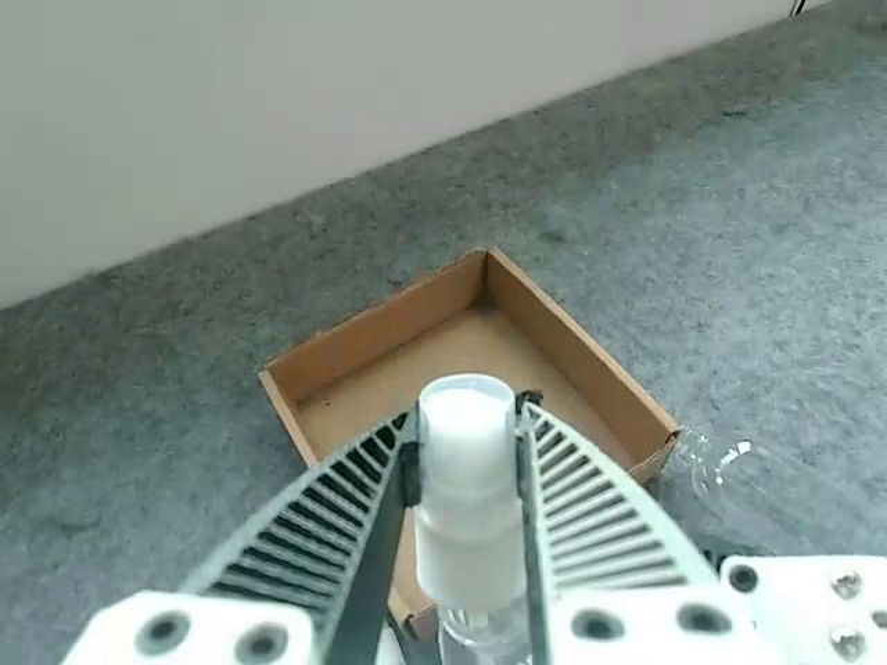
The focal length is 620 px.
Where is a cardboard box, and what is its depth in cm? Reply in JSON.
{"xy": [478, 317], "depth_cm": 39.2}
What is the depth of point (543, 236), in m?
0.434
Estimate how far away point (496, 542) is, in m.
0.128
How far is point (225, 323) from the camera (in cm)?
40.9
